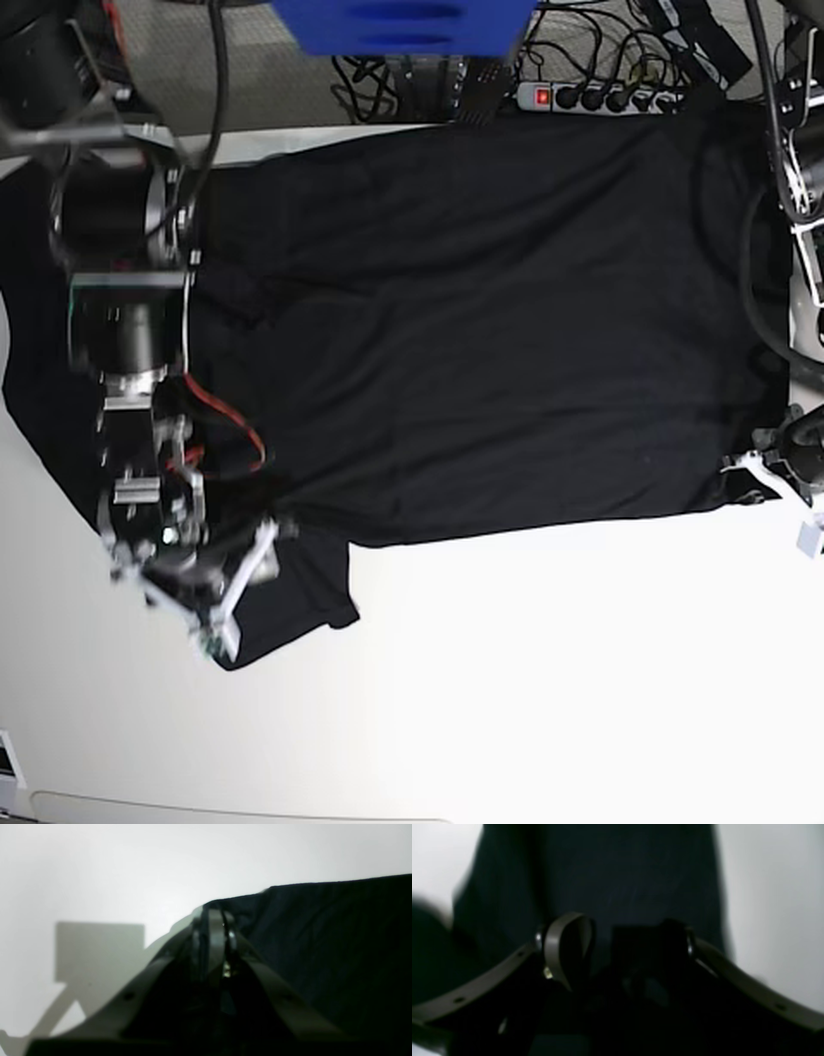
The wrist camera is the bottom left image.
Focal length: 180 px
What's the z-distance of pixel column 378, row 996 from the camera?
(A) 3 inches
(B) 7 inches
B
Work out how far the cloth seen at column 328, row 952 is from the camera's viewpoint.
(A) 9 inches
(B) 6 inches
B
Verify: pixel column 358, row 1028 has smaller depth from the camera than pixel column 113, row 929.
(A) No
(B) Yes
A
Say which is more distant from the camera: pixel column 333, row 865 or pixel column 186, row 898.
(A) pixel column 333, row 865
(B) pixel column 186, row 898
A
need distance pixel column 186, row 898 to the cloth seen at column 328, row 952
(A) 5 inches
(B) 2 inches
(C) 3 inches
A
